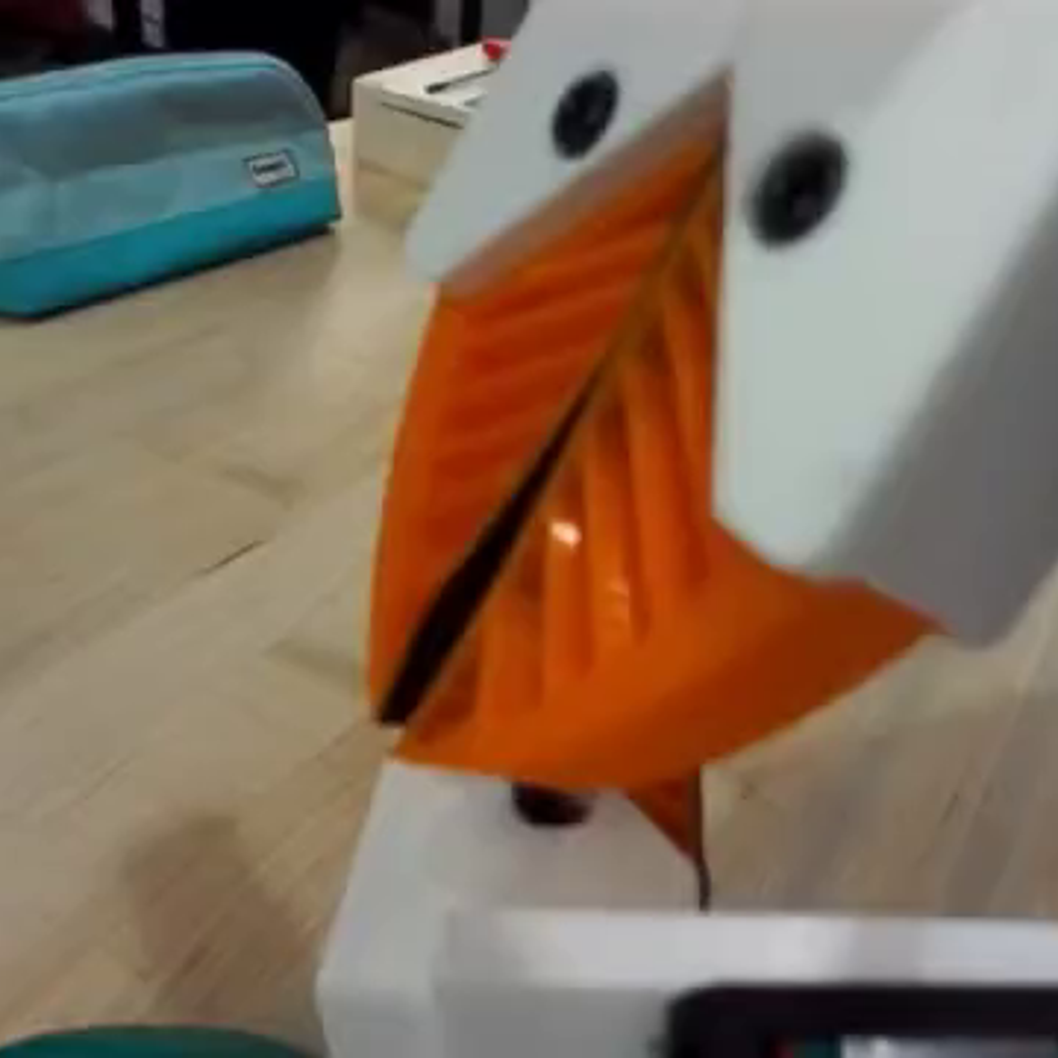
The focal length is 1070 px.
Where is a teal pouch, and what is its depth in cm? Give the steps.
Pixel: (98, 177)
Edge pixels: (75, 69), (117, 291)
Span in pixels = √((117 - 75)² + (291 - 69)²) = 226 px
Actual span ≈ 10.3 cm
Distance = focal length · actual span / span in pixels = 1070 · 10.3 / 226 = 48.8 cm
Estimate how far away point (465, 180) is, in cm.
16.2
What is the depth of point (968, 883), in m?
0.35
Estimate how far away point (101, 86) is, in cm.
51.0
